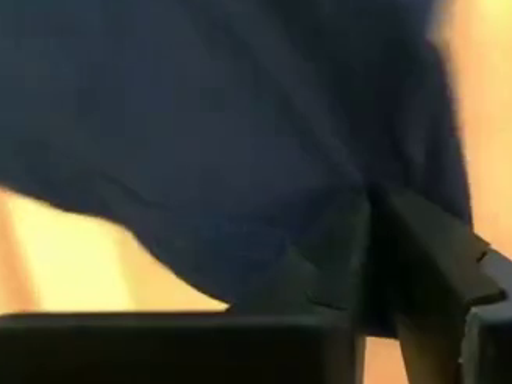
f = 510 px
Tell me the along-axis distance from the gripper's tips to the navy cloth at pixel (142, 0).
3.6 centimetres
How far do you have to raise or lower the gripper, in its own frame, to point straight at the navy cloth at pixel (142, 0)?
Up by 3.9 centimetres
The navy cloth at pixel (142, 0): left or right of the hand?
Left
